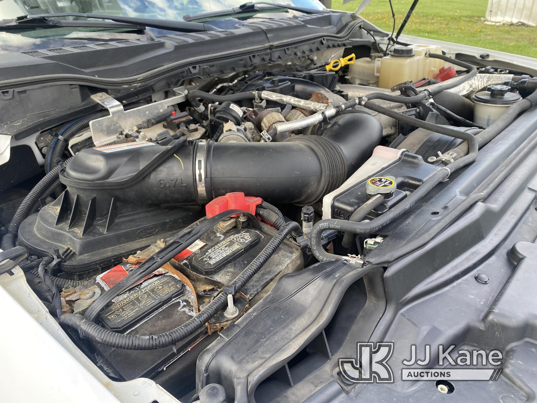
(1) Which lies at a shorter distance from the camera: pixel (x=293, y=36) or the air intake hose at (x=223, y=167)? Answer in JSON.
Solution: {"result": "air intake hose at (x=223, y=167)"}
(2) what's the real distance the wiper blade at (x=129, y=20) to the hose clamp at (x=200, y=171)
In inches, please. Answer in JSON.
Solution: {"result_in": 19.3}
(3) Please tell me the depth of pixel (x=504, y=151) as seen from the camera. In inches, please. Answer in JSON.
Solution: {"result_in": 43.4}
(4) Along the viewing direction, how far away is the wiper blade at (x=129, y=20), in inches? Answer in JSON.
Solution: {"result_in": 51.4}
